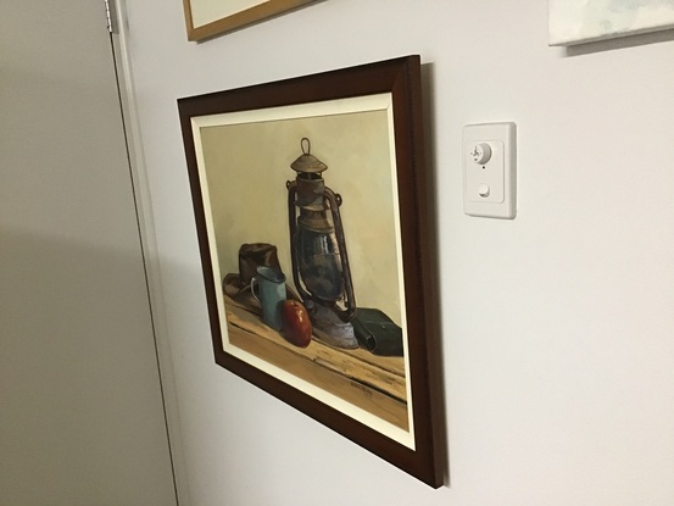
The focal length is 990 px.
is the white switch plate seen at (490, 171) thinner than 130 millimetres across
yes

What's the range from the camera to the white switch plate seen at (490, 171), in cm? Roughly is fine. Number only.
117

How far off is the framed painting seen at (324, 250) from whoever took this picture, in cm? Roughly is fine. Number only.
141

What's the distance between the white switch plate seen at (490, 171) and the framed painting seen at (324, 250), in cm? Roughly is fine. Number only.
33

